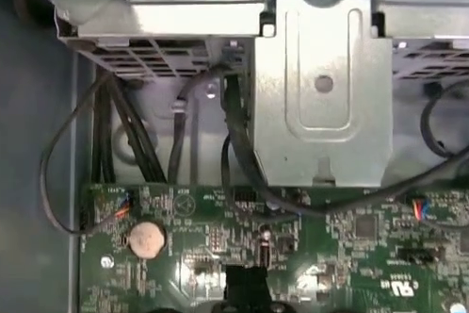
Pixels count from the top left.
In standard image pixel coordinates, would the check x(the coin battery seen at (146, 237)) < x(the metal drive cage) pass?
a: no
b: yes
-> b
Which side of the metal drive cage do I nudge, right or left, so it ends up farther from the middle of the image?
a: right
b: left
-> b
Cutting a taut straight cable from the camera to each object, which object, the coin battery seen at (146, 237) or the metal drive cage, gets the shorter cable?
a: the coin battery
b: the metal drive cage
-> b
